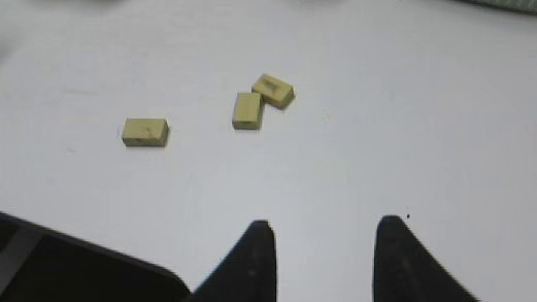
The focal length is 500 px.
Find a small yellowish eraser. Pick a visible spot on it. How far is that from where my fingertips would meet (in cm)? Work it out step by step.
Where the fingertips would meet: at (327, 260), depth ≈ 12.1 cm
Small yellowish eraser: at (149, 132), depth ≈ 39.2 cm
Ahead = object depth - fingertip depth = 39.2 - 12.1 = 27.1 cm
Right of the fingertips ≈ -13.9 cm
Down from the fingertips ≈ -4.3 cm
Total distance = sqrt(ahead^2 + right^2 + down^2) = sqrt(27.1^2 + (-13.9)^2 + (-4.3)^2) = 30.8 cm
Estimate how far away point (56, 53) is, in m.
0.459
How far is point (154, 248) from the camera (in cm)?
34.8
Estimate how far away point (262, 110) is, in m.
0.416
